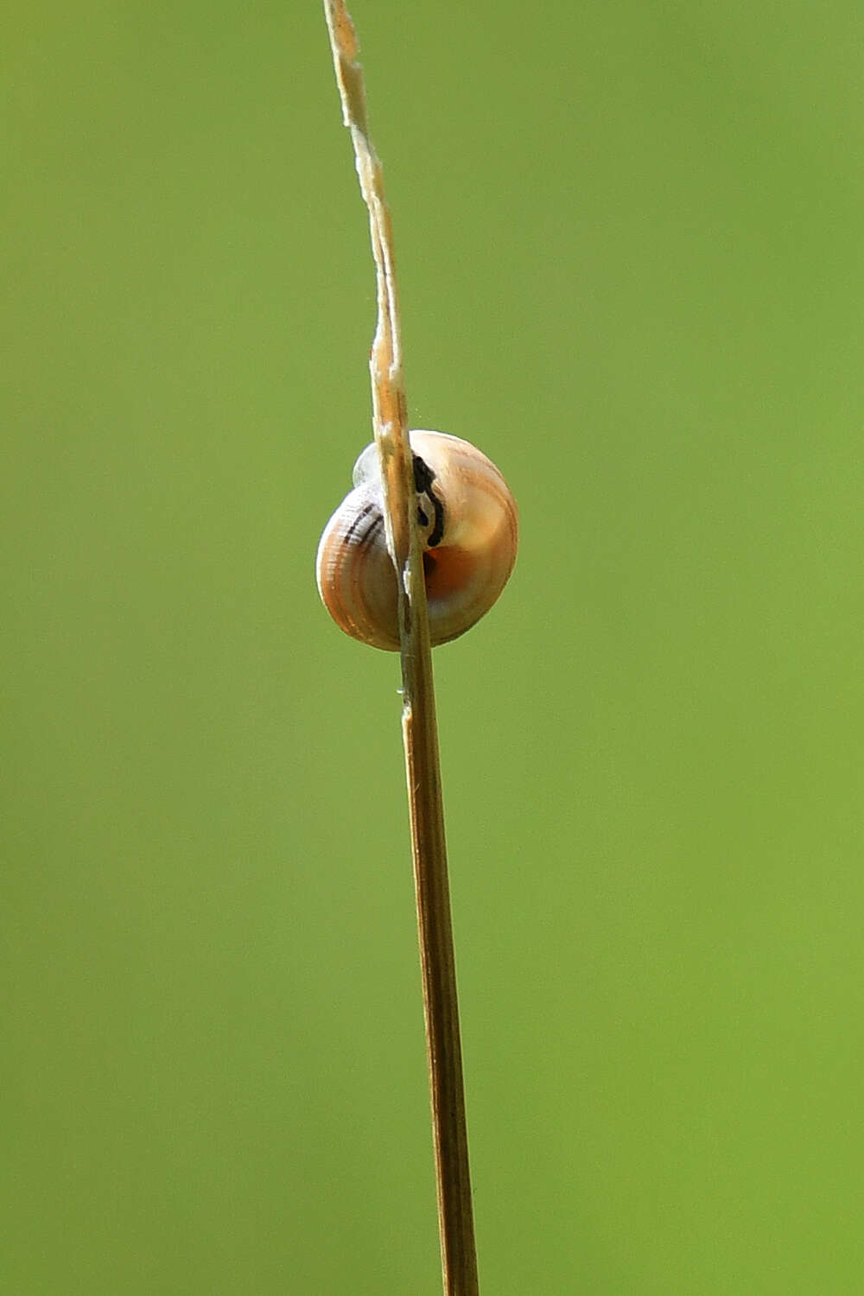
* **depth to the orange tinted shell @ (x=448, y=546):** 0.10 m
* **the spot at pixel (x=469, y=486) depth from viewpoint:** 0.10 m
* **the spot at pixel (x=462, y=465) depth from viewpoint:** 0.10 m
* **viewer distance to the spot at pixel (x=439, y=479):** 0.10 m
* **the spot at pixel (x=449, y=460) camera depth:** 0.10 m
